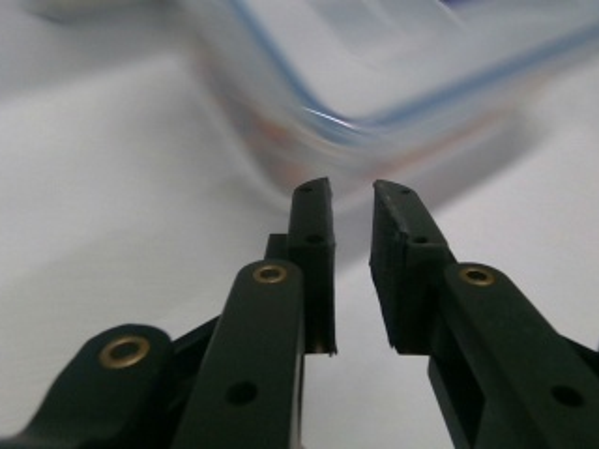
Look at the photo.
Tell me which of the white table at (68,234) and pixel (429,270) sits nearer to the lens.
pixel (429,270)
Measure the straight-line distance from pixel (476,223) to pixel (409,229). (Unit: mm) Digits only.
131
Could you estimate how far pixel (339,412) is from the camera in mm? Digits only.
145
does the camera sit more than 200 millimetres from pixel (564,131)
yes
